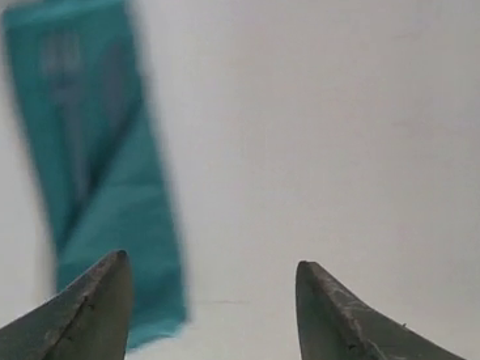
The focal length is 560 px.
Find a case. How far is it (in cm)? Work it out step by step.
Location: (97, 182)
Edge pixels: (38, 180), (160, 155)
Size in the image = sqrt((160 - 38)**2 + (180 - 155)**2) = 125 px
Actual size ~ 8.7 cm
Distance = focal length * actual size / size in the image = 560 * 8.7 / 125 = 39.0 cm
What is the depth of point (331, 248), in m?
0.45
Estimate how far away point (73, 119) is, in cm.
39.2
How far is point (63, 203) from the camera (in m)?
0.39
